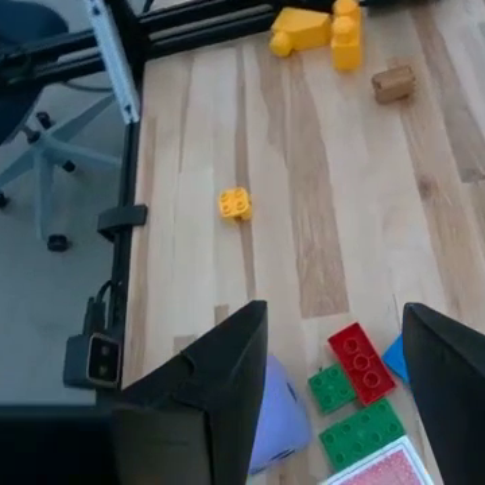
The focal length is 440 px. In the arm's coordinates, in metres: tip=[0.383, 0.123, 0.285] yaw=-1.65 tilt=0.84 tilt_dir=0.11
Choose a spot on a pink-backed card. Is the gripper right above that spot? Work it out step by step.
Pink-backed card: at (398, 462)
Going straight down, the gripper lands at: (380, 417)
Error right in the picture ~ 0.011 m
Error up in the picture ~ -0.032 m
Picture right, in the arm's axes = (cos(yaw), sin(yaw)) = (cos(-1.65), sin(-1.65)) = (-0.079, -0.997)
Picture up, in the arm's axes = (-sin(yaw), cos(yaw)) = (0.997, -0.079)
Move = error right * picture right + error up * picture up = 0.011 * (-0.079, -0.997) + (-0.032) * (0.997, -0.079) = (-0.033, -0.008) m
Goal = tip + move = (0.383, 0.123) + (-0.033, -0.008) = (0.350, 0.115) m
Length of the move = sqrt((-0.033)**2 + (-0.008)**2) = 0.034 m
Lined up (within 0.02 m)? 0.034 >= 0.02, so no
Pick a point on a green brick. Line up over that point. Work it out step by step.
Green brick: at (368, 430)
Going straight down, the gripper lands at: (380, 417)
Error right in the picture ~ -0.010 m
Error up in the picture ~ -0.009 m
Picture right, in the arm's axes = (cos(yaw), sin(yaw)) = (cos(-1.65), sin(-1.65)) = (-0.079, -0.997)
Picture up, in the arm's axes = (-sin(yaw), cos(yaw)) = (0.997, -0.079)
Move = error right * picture right + error up * picture up = -0.010 * (-0.079, -0.997) + (-0.009) * (0.997, -0.079) = (-0.008, 0.011) m
Goal = tip + move = (0.383, 0.123) + (-0.008, 0.011) = (0.375, 0.134) m
Length of the move = sqrt((-0.008)**2 + 0.011**2) = 0.014 m
Lined up before the move (within 0.02 m)? 0.014 < 0.02, so yes
